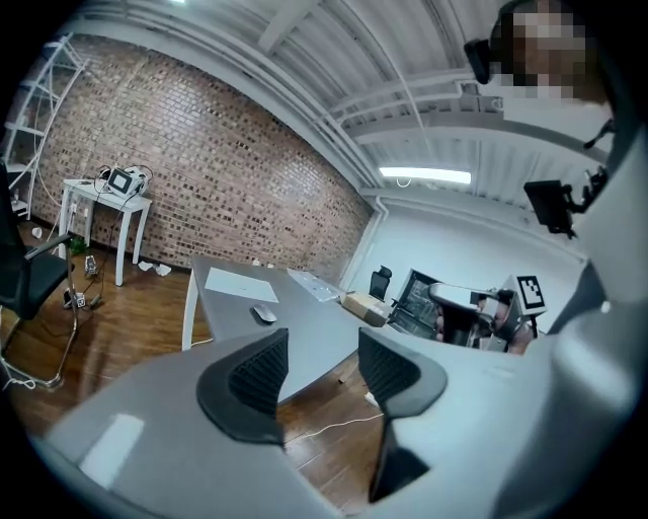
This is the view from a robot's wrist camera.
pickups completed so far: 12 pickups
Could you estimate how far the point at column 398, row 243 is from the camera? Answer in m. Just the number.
2.98
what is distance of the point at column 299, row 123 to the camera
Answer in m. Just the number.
1.75
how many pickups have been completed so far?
12 pickups have been completed so far.
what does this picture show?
a wide fisheye view from a gripper looking over a grey table in a room with a brick wall and wooden floor.
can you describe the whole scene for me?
it's a fisheye view of a workspace with a brick wall, a wooden floor and a white ceiling with exposed beams and pipes. a grey table with a computer mouse and some papers sits in the middle, with dark gripper fingers in front of it. there's a small white table with a device on it and a black chair over on the left, and a person with a blurred face at the upper right.
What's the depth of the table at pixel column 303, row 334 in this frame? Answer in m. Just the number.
0.52
